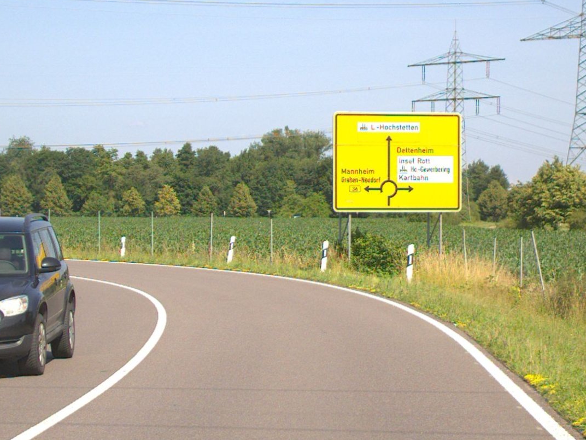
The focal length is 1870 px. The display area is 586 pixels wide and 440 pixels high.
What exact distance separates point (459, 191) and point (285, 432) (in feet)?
121

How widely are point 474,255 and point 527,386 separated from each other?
26.2 metres

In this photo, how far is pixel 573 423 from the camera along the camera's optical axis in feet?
46.1

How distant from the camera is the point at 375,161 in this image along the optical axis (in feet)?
163

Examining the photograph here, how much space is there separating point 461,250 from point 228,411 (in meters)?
29.4

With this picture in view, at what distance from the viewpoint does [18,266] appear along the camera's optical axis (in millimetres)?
20204

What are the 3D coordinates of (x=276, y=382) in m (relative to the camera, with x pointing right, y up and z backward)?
(-0.16, -1.54, -17.94)

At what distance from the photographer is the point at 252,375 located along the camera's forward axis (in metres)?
18.6

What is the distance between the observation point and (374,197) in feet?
163

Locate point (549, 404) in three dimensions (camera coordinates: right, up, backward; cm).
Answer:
(211, -151, -1546)

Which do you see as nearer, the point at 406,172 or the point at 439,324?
the point at 439,324

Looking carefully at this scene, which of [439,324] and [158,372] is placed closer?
[158,372]

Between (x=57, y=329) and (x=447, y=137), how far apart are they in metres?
31.3

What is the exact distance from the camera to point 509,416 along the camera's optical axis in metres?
14.5

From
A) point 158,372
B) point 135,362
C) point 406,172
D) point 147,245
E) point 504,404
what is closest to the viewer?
point 504,404

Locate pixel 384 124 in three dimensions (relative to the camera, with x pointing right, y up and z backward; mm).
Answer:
(2409, 2517, -49712)

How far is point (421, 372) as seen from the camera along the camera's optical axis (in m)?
18.6

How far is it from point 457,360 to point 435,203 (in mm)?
29994

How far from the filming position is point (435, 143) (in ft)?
164

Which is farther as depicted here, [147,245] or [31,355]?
[147,245]

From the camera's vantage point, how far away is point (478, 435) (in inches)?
526

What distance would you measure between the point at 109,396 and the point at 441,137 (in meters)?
34.3

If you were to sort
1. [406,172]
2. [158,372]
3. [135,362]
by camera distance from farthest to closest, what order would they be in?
[406,172] > [135,362] > [158,372]
